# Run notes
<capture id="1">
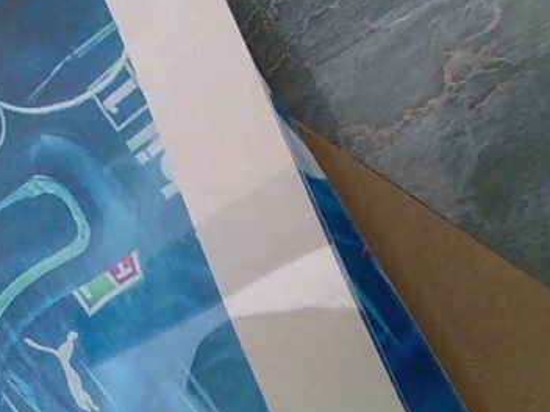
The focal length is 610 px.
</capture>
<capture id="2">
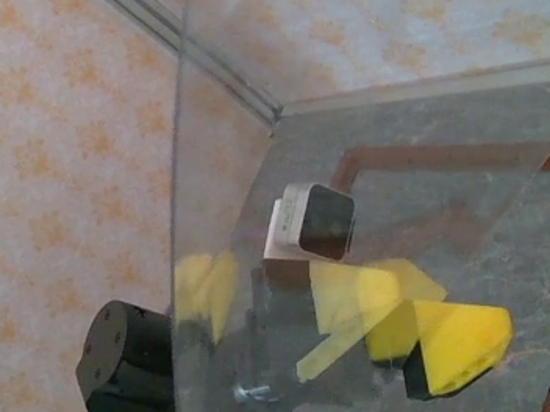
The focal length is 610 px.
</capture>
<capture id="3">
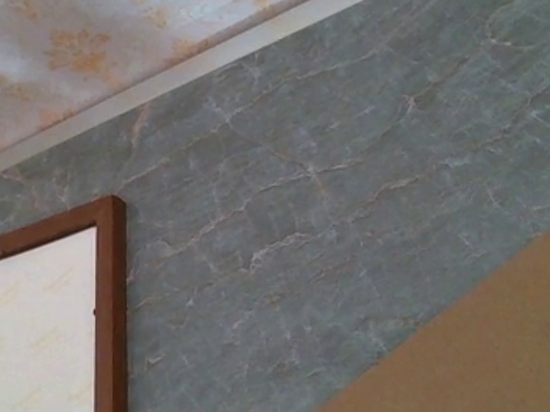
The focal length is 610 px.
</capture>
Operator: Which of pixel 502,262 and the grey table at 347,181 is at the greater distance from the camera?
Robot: grey table at 347,181
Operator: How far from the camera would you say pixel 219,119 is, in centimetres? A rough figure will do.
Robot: 43
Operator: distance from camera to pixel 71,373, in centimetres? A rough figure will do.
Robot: 40
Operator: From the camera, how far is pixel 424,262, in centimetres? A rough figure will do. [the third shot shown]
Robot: 33
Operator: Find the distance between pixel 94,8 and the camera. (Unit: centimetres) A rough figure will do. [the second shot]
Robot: 82
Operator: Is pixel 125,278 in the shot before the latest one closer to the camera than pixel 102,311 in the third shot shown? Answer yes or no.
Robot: No.
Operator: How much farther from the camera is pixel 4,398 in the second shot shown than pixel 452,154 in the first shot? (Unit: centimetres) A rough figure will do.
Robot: 63
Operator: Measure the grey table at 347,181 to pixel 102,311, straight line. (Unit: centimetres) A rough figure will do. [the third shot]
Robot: 18
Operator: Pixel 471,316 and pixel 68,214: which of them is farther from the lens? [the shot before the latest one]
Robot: pixel 68,214
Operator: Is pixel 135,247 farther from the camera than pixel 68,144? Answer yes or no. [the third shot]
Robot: No.
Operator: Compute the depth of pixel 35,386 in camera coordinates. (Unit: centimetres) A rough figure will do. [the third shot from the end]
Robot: 16
